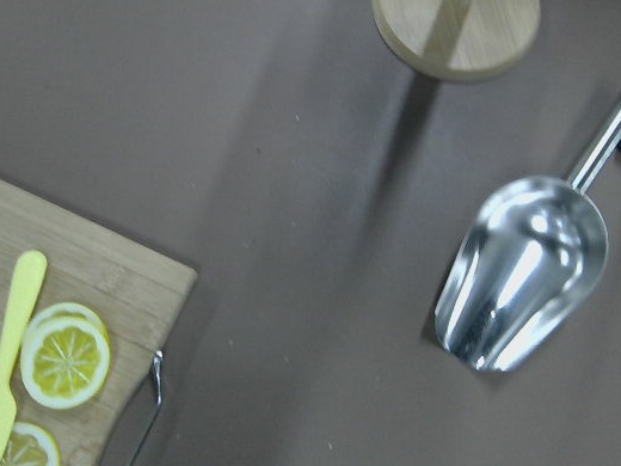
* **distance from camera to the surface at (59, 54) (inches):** 18
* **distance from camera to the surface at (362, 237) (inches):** 17
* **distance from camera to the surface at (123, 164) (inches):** 18
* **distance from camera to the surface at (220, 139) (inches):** 18
